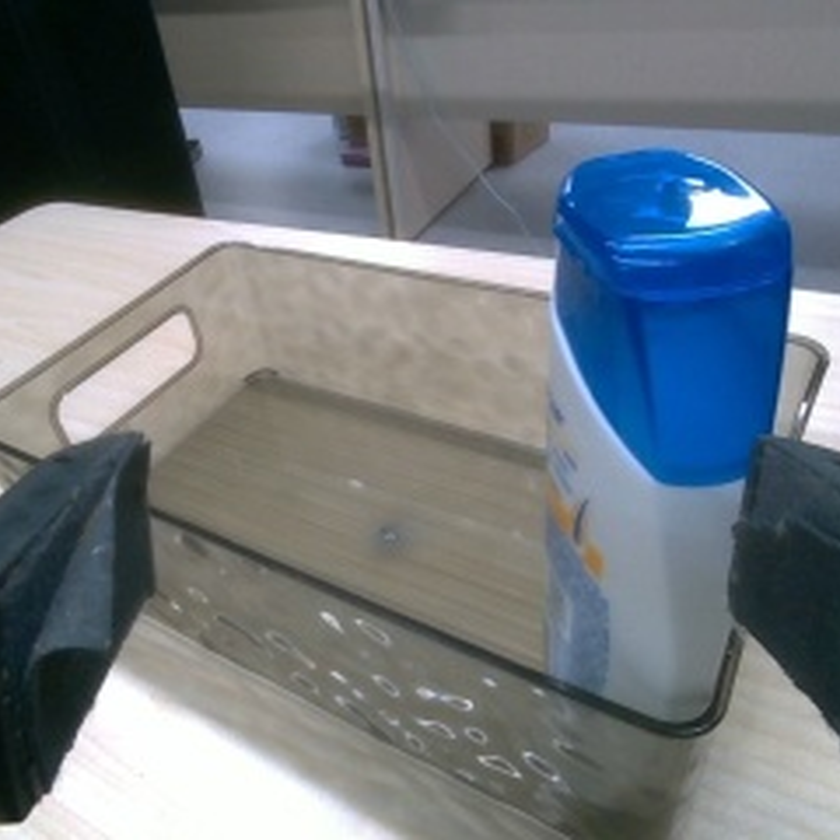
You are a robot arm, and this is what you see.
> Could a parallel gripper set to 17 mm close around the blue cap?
no
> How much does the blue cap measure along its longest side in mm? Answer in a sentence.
At its longest, the blue cap measures roughly 59 mm.
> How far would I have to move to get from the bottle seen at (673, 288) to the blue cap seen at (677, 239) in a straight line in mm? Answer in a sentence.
The blue cap seen at (677, 239) lies at a distance from the bottle seen at (673, 288) of about 8 mm.
